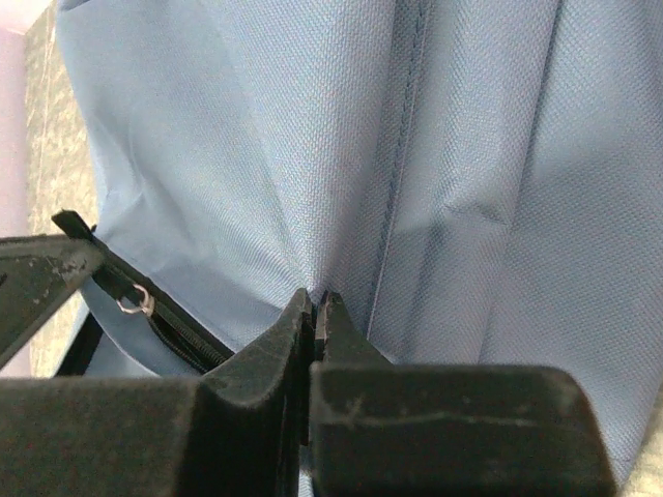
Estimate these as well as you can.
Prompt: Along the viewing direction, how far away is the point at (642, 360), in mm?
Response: ~133mm

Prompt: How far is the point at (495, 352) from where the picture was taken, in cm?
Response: ~15.8cm

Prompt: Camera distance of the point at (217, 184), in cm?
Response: ~17.9cm

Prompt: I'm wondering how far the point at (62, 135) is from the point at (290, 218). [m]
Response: ~0.526m

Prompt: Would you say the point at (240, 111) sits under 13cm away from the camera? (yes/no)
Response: No

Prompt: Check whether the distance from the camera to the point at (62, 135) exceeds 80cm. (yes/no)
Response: No

